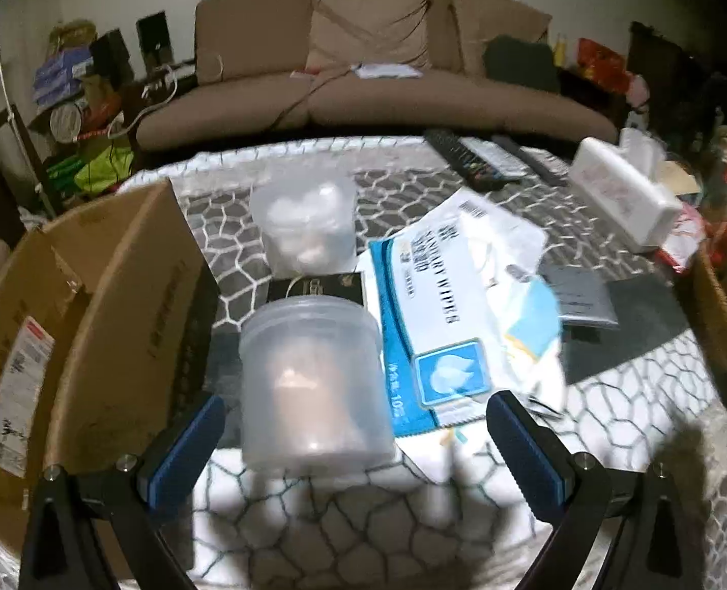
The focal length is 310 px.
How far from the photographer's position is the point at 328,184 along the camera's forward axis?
23.0 cm

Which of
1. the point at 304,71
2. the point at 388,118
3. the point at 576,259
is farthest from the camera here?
the point at 304,71

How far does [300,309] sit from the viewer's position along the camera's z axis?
14.5 cm

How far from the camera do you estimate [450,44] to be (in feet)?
3.309

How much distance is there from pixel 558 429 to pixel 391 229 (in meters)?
0.230

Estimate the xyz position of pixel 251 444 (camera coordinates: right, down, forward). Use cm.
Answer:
(-5.0, 6.7, 12.2)

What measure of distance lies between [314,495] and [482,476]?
3.90 inches

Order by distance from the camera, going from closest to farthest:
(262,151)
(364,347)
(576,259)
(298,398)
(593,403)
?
(298,398) → (364,347) → (593,403) → (576,259) → (262,151)

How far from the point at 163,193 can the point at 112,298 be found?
0.083 meters

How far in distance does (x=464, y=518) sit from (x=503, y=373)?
0.289 feet

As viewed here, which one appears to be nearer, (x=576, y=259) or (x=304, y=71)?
(x=576, y=259)

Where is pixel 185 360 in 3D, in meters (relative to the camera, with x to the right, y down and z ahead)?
(-0.114, 0.041, 0.177)

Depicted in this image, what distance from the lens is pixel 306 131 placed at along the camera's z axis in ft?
2.719

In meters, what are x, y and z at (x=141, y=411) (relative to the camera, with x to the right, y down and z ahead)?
(-0.108, 0.056, 0.118)

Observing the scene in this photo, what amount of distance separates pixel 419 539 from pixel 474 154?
0.444 m

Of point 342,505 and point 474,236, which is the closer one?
point 342,505

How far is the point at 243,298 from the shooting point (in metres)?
0.246

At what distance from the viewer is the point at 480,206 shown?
0.274 meters

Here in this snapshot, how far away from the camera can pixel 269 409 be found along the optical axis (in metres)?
0.126

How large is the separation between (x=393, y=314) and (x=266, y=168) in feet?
1.009

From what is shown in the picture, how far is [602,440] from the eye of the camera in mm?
160

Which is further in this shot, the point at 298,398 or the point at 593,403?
the point at 593,403

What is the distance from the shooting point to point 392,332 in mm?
203
